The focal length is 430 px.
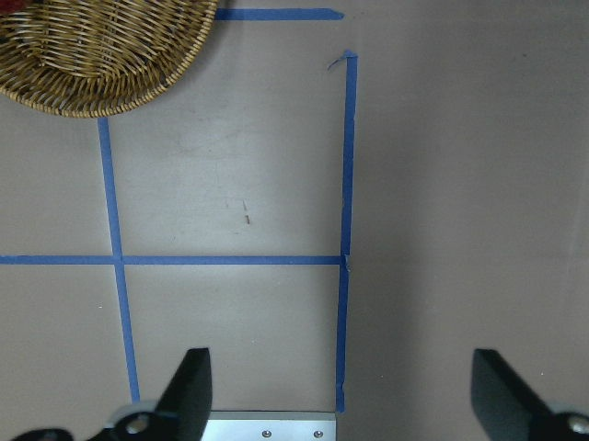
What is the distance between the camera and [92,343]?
48.1 centimetres

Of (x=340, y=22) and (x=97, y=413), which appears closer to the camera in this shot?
(x=340, y=22)

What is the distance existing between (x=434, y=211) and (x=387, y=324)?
13.6 cm

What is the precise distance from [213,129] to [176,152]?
0.044 meters

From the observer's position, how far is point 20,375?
49.4 cm

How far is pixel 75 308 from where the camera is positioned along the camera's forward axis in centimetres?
46.8

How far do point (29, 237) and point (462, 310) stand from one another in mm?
465

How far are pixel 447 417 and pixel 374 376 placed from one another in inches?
4.26

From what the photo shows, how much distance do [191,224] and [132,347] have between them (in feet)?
0.542

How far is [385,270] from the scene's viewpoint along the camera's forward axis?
45.4cm

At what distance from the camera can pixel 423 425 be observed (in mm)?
514

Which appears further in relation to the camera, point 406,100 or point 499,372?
point 406,100

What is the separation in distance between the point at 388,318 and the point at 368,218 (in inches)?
4.64

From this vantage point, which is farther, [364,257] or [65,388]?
[65,388]

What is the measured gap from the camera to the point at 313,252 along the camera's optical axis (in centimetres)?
44.9

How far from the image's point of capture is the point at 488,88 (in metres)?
0.402

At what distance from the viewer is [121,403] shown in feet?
1.660

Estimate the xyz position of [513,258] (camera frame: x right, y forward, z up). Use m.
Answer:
(0.222, 0.452, -0.041)

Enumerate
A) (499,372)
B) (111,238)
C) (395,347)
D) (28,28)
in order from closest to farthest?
(499,372) → (28,28) → (111,238) → (395,347)

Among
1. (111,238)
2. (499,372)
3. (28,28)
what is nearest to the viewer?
(499,372)

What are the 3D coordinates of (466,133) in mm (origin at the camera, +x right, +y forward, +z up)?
(158, 414, 83)

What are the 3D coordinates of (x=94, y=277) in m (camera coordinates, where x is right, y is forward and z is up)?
(-0.222, 0.457, -0.062)

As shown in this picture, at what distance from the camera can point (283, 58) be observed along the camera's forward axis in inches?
15.48
